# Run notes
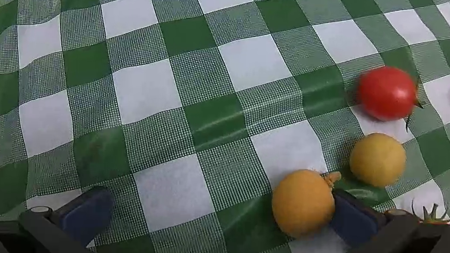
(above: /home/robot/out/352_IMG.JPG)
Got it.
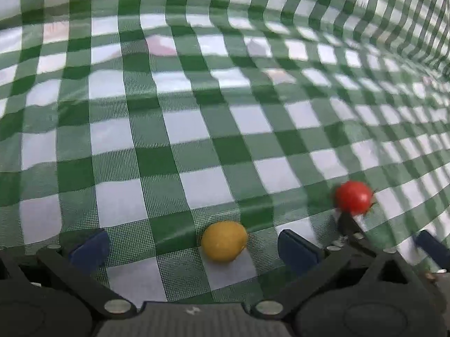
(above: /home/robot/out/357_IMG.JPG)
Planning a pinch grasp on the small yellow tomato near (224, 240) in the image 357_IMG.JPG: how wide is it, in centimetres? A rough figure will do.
3 centimeters
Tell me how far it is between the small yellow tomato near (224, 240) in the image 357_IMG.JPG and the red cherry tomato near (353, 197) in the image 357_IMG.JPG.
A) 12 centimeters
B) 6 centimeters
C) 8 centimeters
A)
